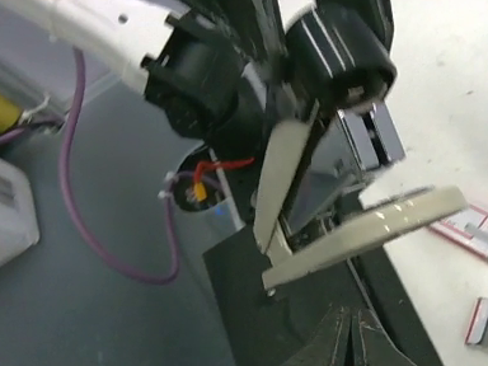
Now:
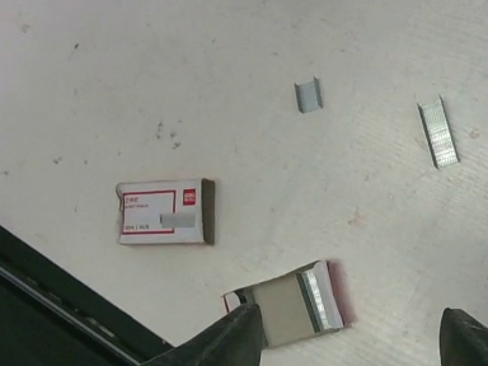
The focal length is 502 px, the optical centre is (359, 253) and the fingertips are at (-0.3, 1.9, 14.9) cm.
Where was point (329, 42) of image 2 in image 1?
out of view
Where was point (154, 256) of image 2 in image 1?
[443, 245]
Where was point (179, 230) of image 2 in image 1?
[476, 240]
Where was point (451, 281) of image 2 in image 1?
out of view
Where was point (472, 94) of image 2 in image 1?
out of view
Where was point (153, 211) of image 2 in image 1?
[464, 217]
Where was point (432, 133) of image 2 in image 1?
out of view
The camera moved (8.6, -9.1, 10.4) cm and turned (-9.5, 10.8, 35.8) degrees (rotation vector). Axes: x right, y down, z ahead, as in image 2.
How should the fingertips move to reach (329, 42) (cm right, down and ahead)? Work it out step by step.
Match in image 1: out of view, so can't triangulate
Estimated depth ≈ 28.6 cm
Right of the camera = (x - centre x) · depth / focal length = (329 - 359) · 28.6 / 502 = -1.7 cm
Down from the camera = (y - centre y) · depth / focal length = (42 - 253) · 28.6 / 502 = -12.0 cm
From the fingertips = (right, down, depth) - fingertips = (-1.7, -12.0, 28.6) - (-0.3, 1.9, 14.9) = (-1.4, -13.9, 13.7) cm
Is that point where the fingertips would close? no
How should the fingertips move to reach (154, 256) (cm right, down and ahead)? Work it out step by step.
Match in image 1: (443, 245)
Lens distortion: small
With the camera's turn undone = (443, 245) rotated by (9.5, -10.8, -35.8) degrees = (308, 147)
Shift in x = 308 - 154 = 154 px
Pixels from centre = 308 - 359 = -51 px
Depth = (focal length · move right - pixels from centre · move ahead) / shift = (502 · 8.6 - (-51) · 10.4) / 154 = (4317.2 - (-530.4)) / 154 = 4847.6 / 154 = 31.5 cm
Right of the camera ≈ -13.0 cm
Down from the camera ≈ 0.1 cm
From the fingertips = (right, down, depth) - fingertips = (-13.0, 0.1, 31.5) - (-0.3, 1.9, 14.9) = (-12.7, -1.8, 16.6) cm
Is that point where the fingertips would close? no
